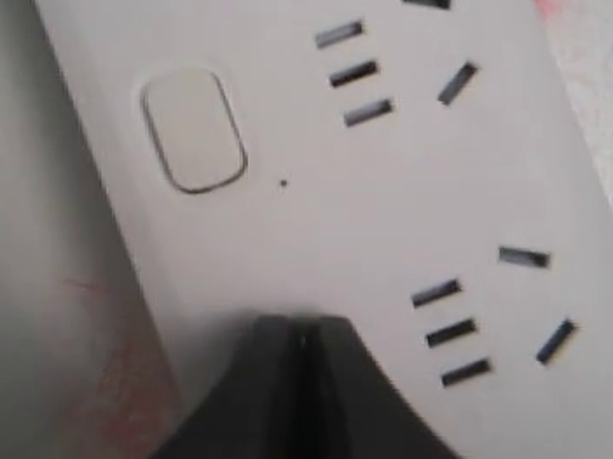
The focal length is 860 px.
The axial distance from the jaws to the power strip at (316, 89) is 2.5cm.
The horizontal offset in the image from the tool tip to the power strip at (316, 89) is 0.3cm to the right.
Seen from the hand camera, aiming at the power strip at (316, 89) calls for a shift up.
